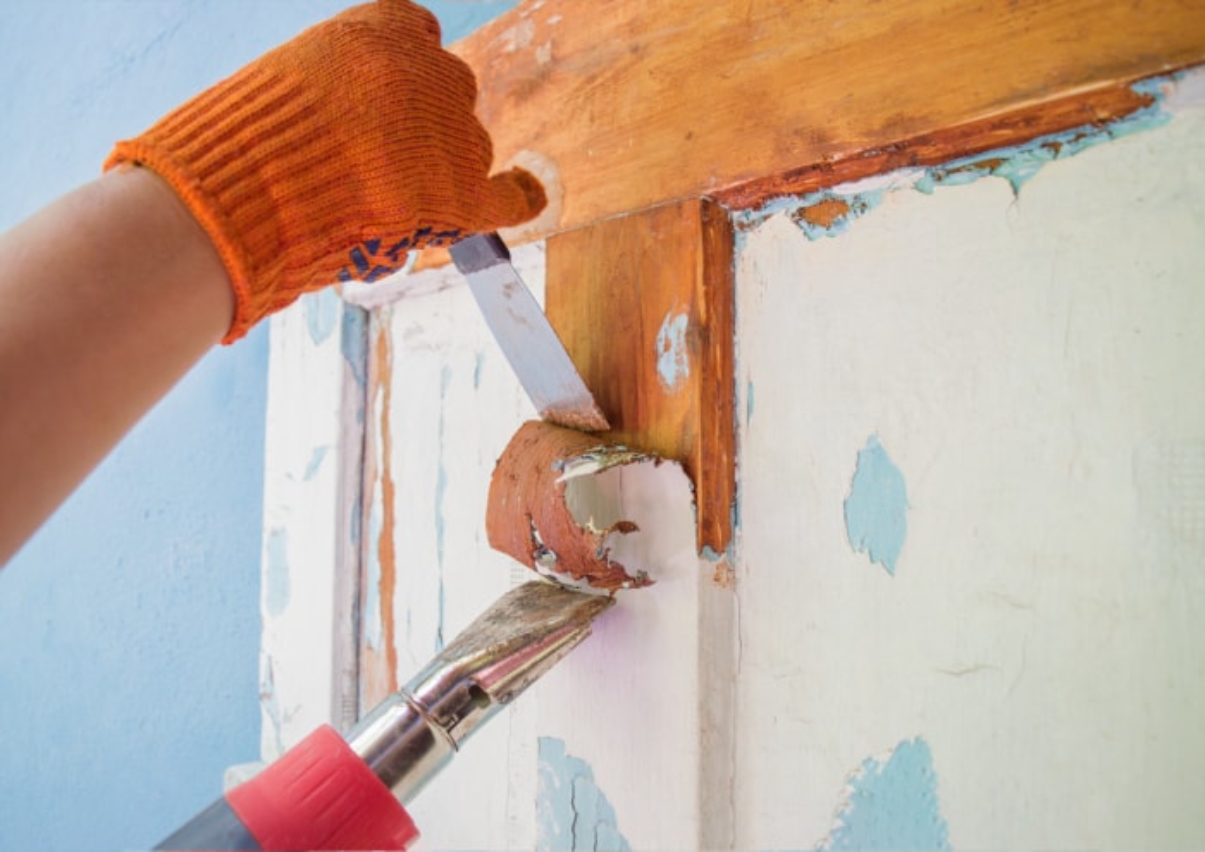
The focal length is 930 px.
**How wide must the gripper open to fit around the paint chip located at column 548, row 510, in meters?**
0.072 m.

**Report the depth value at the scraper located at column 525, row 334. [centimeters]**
37.5 cm.

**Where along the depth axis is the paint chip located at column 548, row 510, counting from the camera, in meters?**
0.348 m.

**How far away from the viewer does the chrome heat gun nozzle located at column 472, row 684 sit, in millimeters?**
330 mm.

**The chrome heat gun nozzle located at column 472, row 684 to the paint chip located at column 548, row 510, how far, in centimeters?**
6.8 cm.

